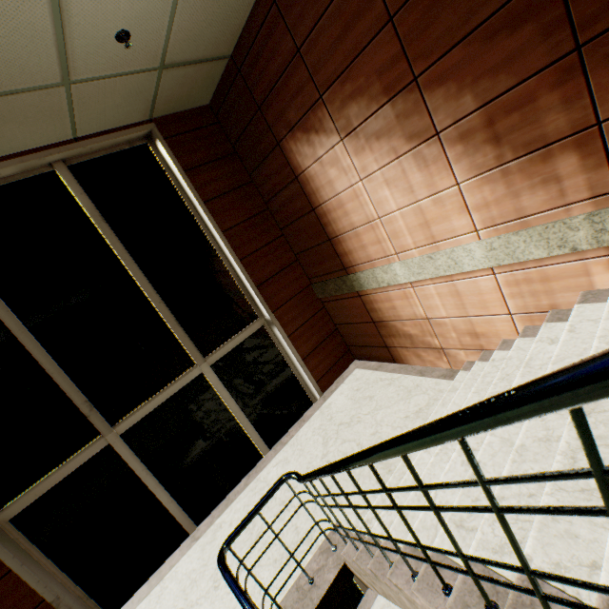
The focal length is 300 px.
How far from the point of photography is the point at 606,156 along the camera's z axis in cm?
215

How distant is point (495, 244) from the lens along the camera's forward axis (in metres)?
2.96

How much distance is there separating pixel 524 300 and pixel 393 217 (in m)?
1.63

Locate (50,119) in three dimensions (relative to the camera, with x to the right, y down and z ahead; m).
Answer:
(-2.72, -1.99, 3.27)

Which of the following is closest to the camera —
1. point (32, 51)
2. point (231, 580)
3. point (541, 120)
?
point (231, 580)

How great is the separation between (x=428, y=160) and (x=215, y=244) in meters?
3.23

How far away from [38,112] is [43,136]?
1.41 feet

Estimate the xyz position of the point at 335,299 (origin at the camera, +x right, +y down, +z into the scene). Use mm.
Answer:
(540, -91, 5316)

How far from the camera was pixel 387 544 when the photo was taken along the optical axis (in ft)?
7.24

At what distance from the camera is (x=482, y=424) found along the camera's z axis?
664 mm

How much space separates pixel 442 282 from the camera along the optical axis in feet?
12.0

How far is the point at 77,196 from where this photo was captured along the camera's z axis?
3.85 m

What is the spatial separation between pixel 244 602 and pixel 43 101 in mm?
4635

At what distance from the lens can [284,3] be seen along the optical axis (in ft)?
10.2

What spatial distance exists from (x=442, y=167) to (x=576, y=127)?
97 centimetres

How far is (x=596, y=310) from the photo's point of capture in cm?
241

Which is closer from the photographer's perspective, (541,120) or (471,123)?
(541,120)

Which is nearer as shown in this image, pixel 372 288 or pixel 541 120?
pixel 541 120

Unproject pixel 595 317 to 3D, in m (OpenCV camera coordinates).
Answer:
(2.25, 0.10, 2.36)

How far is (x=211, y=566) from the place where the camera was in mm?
3479

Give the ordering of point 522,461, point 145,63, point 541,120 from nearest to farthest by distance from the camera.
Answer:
point 522,461 < point 541,120 < point 145,63

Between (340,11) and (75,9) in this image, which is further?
(340,11)

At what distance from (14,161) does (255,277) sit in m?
3.13
